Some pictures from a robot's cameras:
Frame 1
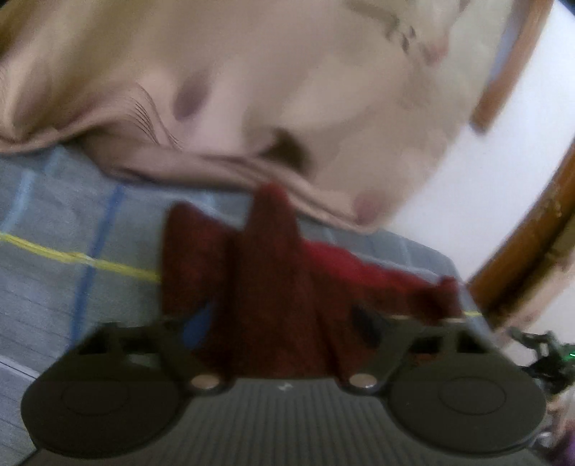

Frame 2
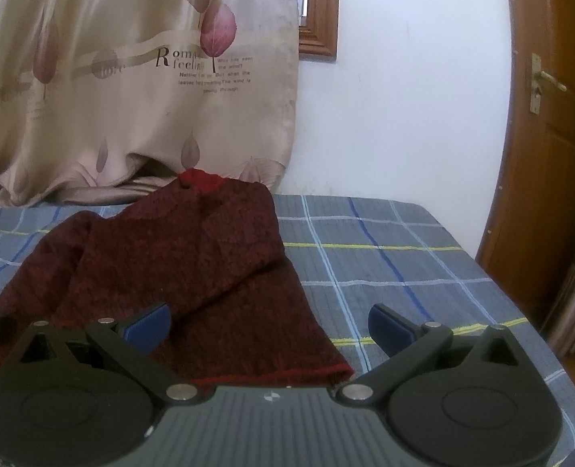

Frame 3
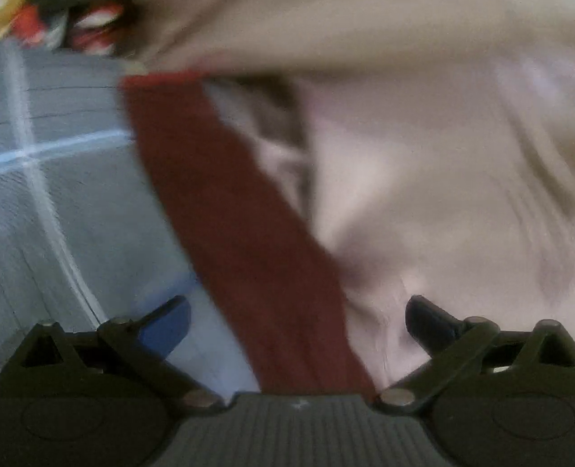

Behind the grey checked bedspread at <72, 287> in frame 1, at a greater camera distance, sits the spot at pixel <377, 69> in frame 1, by 163 millimeters.
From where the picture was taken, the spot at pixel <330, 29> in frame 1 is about 291 millimeters away.
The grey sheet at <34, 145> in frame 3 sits 123 millimeters from the camera.
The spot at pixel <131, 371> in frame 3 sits 70 millimeters from the camera.
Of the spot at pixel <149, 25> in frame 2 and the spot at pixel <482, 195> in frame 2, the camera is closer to the spot at pixel <149, 25> in frame 2.
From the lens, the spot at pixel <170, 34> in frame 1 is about 261 millimeters away.
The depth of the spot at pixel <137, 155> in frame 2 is 566 millimeters.
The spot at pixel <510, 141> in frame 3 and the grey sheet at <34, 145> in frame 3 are 488 millimeters apart.
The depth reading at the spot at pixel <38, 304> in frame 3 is 107 millimeters.
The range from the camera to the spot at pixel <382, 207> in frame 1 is 526 millimeters.
